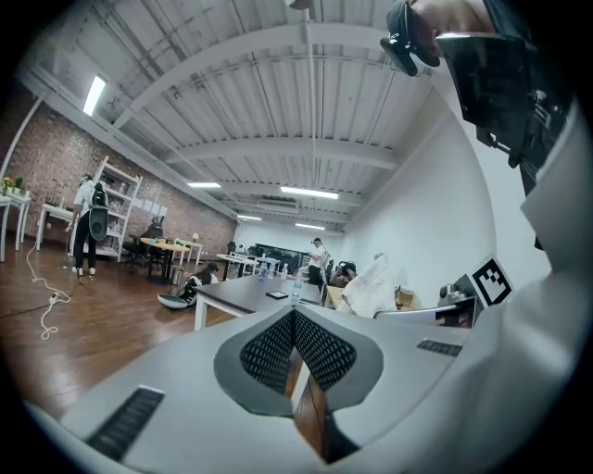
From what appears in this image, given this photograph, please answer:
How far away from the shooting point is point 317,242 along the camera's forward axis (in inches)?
136.87

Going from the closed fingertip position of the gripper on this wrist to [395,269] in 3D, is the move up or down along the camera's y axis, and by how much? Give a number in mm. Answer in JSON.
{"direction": "down", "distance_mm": 488}

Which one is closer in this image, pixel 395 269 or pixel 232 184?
pixel 395 269

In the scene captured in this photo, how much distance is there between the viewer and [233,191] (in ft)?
13.07

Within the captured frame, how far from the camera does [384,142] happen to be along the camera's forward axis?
1718 millimetres

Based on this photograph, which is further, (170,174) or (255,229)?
(255,229)

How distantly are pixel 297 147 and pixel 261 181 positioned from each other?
6.776 ft

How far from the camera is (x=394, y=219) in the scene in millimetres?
2053

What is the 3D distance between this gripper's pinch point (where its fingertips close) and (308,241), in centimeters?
483.4

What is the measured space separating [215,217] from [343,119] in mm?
5660

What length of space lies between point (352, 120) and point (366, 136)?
359 millimetres

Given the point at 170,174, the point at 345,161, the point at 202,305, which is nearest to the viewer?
the point at 202,305

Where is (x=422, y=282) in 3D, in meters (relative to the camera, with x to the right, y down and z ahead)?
(1.445, 0.546, 1.215)

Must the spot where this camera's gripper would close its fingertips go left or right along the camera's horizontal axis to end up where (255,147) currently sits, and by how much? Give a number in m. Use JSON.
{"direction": "left", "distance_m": 0.668}

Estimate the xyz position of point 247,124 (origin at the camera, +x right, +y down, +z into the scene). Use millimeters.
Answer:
(-751, -1798, 1881)

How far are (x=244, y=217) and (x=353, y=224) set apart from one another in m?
3.91

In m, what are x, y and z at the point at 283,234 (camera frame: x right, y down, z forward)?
(-0.400, 0.002, 5.064)

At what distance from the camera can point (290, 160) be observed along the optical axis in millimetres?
2710

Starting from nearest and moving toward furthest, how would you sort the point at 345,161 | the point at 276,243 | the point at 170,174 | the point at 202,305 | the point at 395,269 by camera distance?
the point at 202,305, the point at 395,269, the point at 345,161, the point at 170,174, the point at 276,243

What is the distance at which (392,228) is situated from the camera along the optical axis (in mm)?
2092

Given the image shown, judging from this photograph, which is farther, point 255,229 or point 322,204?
point 255,229

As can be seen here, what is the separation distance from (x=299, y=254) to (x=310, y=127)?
12.789 feet

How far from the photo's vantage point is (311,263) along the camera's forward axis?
11.421 feet

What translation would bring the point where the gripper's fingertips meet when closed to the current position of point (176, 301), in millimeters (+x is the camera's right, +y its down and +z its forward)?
(-1603, 856, 1360)

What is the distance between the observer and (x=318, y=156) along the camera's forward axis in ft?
6.73

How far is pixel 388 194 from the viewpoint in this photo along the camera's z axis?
2.29m

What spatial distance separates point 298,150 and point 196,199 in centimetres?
429.4
